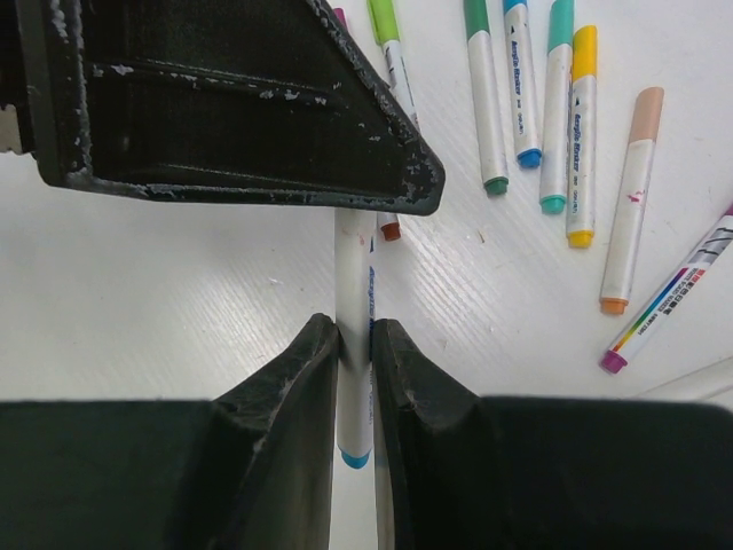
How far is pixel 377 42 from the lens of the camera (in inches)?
10.38

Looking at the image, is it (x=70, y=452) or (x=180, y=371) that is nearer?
(x=70, y=452)

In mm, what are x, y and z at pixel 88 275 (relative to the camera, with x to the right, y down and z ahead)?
(-162, 2, 264)

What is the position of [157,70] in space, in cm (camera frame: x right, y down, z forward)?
(-4.2, -4.1, 9.0)

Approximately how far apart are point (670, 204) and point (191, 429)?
0.893 feet

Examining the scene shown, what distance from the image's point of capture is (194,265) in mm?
258

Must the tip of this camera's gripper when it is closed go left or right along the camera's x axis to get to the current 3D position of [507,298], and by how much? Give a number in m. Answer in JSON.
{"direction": "right", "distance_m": 0.079}

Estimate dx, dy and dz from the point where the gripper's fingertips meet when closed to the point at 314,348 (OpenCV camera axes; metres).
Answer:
(-0.009, 0.000, -0.041)

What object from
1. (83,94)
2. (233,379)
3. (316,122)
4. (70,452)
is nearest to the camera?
(70,452)

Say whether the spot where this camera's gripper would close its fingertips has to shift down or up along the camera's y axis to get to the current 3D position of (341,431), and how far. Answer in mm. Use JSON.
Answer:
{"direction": "down", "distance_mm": 37}

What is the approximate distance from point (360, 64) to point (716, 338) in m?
0.232

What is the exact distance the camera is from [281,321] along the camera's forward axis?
248mm

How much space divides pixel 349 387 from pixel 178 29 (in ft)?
0.357

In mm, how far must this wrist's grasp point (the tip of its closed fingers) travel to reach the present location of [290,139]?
69

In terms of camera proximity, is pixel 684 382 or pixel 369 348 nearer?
pixel 369 348

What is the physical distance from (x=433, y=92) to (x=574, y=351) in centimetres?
16.1

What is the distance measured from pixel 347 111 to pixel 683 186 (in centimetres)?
21.8

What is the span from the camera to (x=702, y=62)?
0.244 m

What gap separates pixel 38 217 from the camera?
272 millimetres

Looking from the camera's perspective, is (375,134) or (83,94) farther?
(375,134)

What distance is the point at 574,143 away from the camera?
23.9cm

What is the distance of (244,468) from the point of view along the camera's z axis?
43mm

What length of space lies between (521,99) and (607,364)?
146 mm

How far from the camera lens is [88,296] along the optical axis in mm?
262

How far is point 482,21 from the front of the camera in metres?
0.251

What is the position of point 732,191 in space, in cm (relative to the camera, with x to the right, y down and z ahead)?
(19.3, -4.2, 23.3)

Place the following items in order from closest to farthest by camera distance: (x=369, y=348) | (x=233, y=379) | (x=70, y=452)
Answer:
1. (x=70, y=452)
2. (x=369, y=348)
3. (x=233, y=379)
